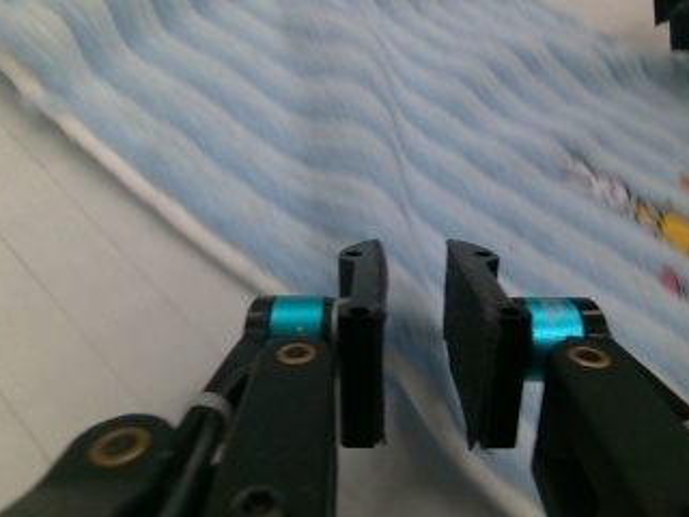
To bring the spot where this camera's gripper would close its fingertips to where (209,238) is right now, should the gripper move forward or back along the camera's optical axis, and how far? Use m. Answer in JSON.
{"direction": "forward", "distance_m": 0.024}

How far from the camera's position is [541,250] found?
0.164 metres

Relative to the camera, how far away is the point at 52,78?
6.95 inches

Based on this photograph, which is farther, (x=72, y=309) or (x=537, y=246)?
(x=537, y=246)

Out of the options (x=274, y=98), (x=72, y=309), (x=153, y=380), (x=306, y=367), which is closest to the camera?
(x=306, y=367)

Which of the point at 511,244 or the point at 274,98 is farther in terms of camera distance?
the point at 274,98

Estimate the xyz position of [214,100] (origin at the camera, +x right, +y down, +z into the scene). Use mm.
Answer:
(-50, -62, 185)

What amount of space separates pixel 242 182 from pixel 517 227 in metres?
0.101

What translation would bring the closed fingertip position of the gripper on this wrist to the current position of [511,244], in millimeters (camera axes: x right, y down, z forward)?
(45, -13, 52)

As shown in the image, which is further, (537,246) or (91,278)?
(537,246)

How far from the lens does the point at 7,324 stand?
0.392 ft

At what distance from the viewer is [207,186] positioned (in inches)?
6.19

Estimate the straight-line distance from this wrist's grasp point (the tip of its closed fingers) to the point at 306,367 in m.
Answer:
0.051

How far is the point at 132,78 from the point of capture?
0.186 meters

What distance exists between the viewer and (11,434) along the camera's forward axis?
105 millimetres

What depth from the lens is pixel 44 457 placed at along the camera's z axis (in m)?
0.104

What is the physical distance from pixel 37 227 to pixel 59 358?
0.041 metres

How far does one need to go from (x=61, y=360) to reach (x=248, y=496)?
3.56 inches

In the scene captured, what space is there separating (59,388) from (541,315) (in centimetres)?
10.8

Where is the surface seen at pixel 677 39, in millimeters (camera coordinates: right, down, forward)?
(170, -112, 228)

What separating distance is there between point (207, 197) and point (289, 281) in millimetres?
46

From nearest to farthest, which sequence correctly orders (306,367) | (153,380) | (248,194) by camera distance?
(306,367) → (153,380) → (248,194)

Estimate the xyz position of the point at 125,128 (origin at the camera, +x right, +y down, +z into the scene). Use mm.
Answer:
(-78, -47, 171)

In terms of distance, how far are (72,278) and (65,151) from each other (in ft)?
0.171

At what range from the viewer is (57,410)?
0.110 m

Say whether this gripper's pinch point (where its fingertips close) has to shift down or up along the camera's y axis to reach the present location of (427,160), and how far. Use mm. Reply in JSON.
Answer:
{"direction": "up", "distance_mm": 47}

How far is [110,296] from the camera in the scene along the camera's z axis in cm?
11.4
